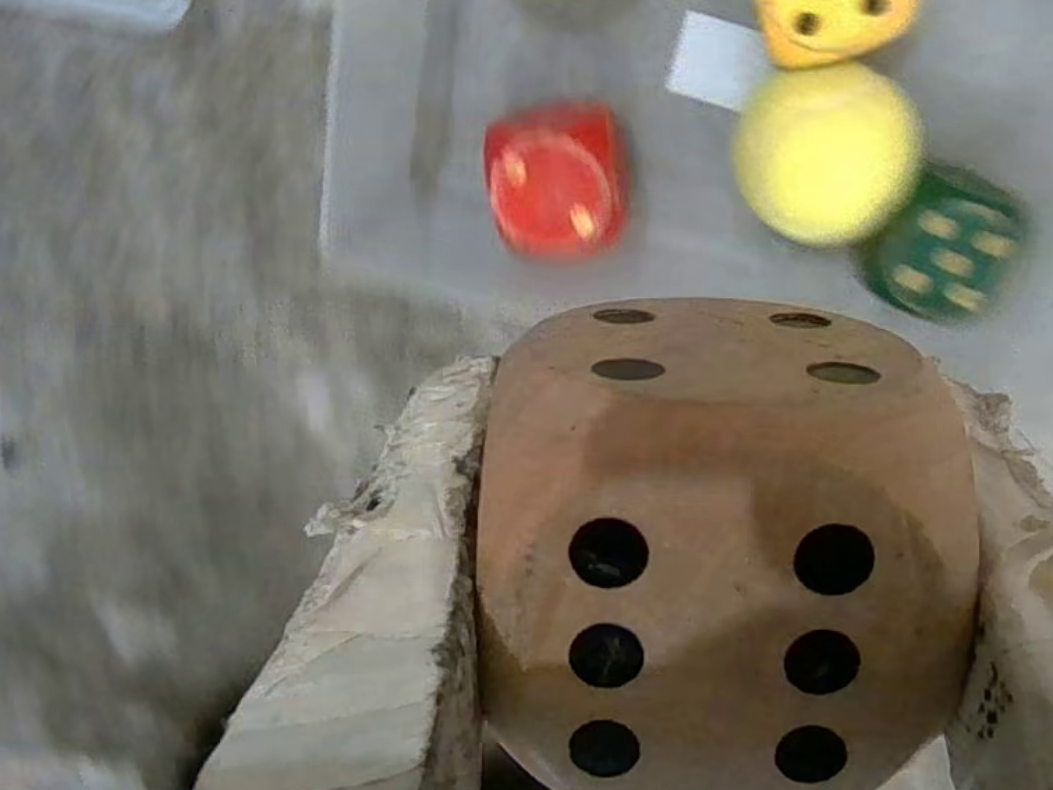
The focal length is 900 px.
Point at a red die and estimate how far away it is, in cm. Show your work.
Pixel: (556, 186)
Opposite edges: (548, 106), (562, 258)
Size in the image = sqrt((562 - 548)^2 + (258 - 106)^2) = 153 px
True size ≈ 5.4 cm
Depth = focal length * true size / size in the image = 900 * 5.4 / 153 = 31.8 cm
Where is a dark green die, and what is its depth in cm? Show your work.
Pixel: (933, 262)
Opposite edges: (906, 310), (979, 178)
Size in the image = sqrt((979 - 906)^2 + (310 - 178)^2) = 151 px
True size ≈ 5.3 cm
Depth = focal length * true size / size in the image = 900 * 5.3 / 151 = 31.6 cm
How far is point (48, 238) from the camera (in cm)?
41.5
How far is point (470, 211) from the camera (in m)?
0.39
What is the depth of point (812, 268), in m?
0.39
